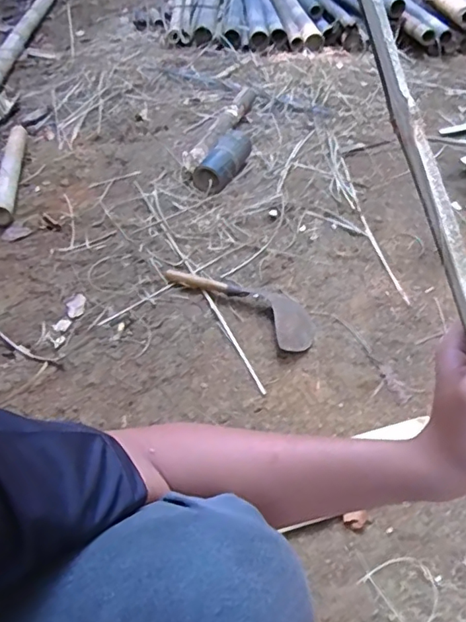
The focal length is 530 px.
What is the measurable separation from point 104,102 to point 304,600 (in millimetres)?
2158

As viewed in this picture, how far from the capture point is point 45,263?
1.341 m

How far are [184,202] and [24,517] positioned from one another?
1.312 meters

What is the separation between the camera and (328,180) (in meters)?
1.590

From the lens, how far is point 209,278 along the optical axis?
1252mm

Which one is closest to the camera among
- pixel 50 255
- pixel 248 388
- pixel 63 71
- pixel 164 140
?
pixel 248 388

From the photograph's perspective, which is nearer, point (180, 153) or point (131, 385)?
point (131, 385)

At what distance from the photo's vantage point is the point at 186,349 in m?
1.100

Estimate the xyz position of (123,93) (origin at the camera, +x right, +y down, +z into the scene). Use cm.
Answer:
(-45.1, -90.1, 218.1)

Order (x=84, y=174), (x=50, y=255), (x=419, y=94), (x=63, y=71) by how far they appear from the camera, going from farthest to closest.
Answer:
(x=63, y=71), (x=419, y=94), (x=84, y=174), (x=50, y=255)

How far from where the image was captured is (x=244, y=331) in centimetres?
113.1

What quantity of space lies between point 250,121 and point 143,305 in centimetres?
101.5

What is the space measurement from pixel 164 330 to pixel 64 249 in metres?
0.427

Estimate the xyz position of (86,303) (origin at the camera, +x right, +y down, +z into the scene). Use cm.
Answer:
(-33.2, -1.8, 121.1)

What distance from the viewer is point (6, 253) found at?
1.391m

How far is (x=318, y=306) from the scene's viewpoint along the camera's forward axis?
1172mm

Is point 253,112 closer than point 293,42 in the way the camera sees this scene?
Yes

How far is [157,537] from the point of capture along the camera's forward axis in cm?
30.9

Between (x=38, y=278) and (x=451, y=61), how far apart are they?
7.460ft

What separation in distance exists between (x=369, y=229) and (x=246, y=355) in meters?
0.561

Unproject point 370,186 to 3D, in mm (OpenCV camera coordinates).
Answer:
(421, -382, 1591)

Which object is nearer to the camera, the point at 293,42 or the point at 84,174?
the point at 84,174

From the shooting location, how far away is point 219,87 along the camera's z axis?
7.228ft
